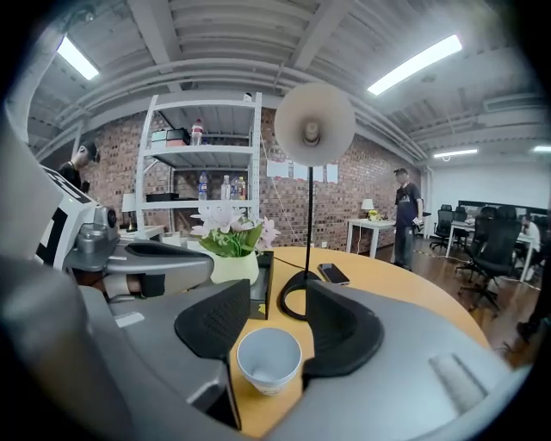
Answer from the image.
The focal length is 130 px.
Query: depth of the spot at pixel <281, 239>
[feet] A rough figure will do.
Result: 6 ft
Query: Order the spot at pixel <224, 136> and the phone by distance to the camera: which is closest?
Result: the phone
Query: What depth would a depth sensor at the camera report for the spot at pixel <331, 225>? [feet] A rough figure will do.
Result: 6 ft
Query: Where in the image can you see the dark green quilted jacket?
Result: I can't see the dark green quilted jacket here.
